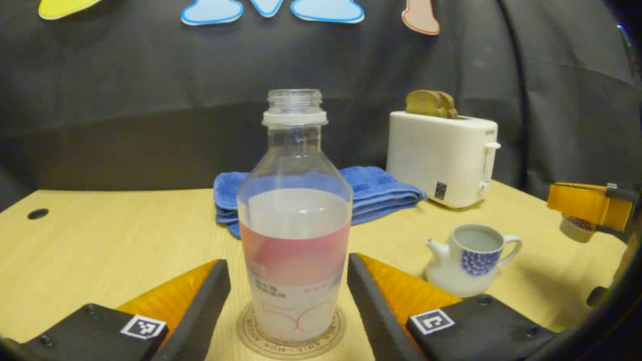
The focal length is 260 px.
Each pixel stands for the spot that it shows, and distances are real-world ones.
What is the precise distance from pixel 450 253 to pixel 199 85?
18.54 inches

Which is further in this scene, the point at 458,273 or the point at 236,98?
the point at 236,98

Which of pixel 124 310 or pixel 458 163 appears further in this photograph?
pixel 458 163

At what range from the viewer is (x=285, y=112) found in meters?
0.10

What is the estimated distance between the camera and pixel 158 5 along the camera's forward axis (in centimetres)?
29.3

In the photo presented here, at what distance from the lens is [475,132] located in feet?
1.09

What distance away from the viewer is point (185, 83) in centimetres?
37.6

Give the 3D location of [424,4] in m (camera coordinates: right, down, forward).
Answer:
(0.289, -0.482, 0.439)

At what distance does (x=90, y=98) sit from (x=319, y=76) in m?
0.48

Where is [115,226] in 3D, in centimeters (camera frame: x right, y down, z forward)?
(-31.8, 9.4, 29.1)

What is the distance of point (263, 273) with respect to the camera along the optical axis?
124mm

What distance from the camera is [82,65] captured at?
284 millimetres

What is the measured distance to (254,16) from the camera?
36.2 centimetres

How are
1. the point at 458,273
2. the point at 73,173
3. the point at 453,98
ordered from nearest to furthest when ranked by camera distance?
the point at 458,273 < the point at 73,173 < the point at 453,98

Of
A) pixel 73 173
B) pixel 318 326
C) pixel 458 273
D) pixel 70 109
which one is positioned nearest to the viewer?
pixel 318 326

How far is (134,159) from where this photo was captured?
39.7 centimetres

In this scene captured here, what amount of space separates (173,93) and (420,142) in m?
0.47

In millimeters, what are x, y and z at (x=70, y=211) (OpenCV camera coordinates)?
(-467, 88, 293)

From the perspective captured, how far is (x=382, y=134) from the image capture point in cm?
52.1

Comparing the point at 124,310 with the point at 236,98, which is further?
the point at 236,98

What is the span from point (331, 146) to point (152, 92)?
0.38m

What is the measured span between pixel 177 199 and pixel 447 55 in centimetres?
71.5

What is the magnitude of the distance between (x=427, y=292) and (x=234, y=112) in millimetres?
431
